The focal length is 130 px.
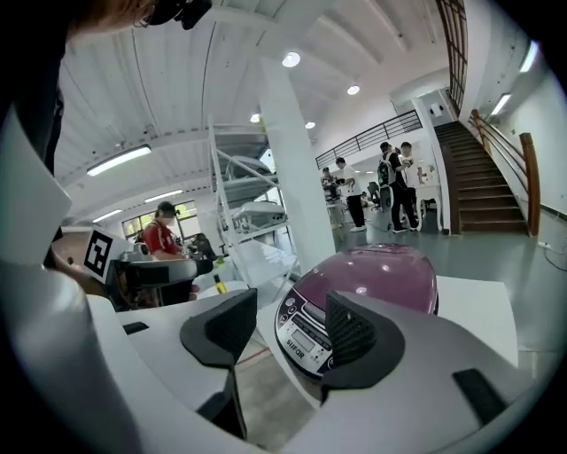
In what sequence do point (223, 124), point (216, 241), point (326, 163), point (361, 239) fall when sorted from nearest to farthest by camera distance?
1. point (223, 124)
2. point (361, 239)
3. point (216, 241)
4. point (326, 163)

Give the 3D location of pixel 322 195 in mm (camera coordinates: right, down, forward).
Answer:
(242, -236, 1004)

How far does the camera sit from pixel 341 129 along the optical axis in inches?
233.77

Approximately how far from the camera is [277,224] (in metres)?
1.148

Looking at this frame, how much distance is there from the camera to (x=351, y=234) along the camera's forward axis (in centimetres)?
296.5

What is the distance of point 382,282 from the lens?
0.601ft

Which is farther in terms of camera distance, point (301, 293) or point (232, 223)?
point (232, 223)

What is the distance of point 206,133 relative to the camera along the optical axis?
1.897 meters

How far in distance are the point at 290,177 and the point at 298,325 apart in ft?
2.972

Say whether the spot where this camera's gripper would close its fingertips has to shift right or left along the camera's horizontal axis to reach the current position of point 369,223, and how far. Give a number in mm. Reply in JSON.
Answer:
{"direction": "right", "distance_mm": 2133}

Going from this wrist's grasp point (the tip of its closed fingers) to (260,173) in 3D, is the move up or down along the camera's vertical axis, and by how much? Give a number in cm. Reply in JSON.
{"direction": "up", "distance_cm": 51.4}

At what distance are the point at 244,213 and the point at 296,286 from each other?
0.869m

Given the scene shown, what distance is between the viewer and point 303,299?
0.220 meters

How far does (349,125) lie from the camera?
5571 millimetres

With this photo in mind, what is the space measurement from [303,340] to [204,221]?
18.085 ft

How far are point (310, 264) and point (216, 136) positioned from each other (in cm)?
128.0

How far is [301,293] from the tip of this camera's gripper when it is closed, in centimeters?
15.5

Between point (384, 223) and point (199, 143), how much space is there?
15.225 ft

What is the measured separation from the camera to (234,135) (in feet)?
3.131

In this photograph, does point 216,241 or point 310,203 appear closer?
point 310,203

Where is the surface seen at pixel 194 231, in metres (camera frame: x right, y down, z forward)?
(-3.825, 0.233, 4.646)

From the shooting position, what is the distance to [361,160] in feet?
18.994

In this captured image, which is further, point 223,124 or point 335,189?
point 335,189

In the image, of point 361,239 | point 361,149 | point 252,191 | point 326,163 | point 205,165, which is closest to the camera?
point 252,191

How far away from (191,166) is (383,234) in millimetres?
4891

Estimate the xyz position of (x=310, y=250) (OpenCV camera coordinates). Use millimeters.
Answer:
(150, 186, 998)

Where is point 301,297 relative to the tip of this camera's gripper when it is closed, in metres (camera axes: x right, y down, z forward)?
(0.027, 0.078, 0.120)
